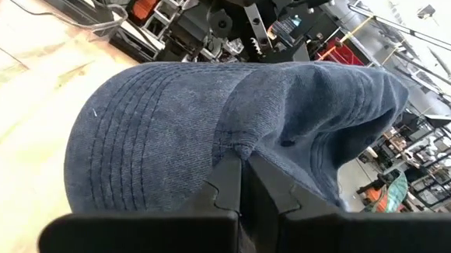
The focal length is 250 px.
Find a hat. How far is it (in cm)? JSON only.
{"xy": [302, 112], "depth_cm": 12.6}
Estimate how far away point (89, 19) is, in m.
0.527
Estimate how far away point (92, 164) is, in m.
0.111
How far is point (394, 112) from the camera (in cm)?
15.0
